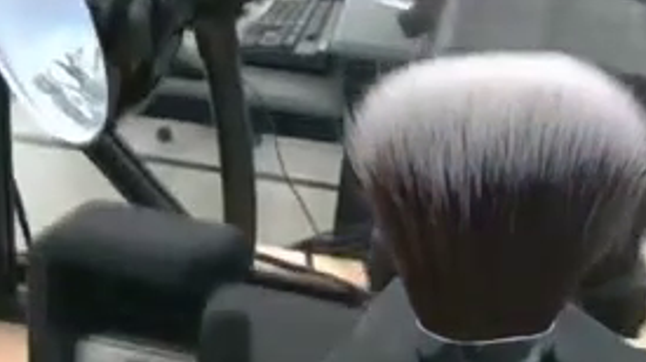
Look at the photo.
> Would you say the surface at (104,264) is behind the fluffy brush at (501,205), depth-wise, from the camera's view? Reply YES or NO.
YES
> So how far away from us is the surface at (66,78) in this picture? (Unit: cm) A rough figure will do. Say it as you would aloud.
Forty-one centimetres
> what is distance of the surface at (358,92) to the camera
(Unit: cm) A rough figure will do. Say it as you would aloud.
Ninety-eight centimetres
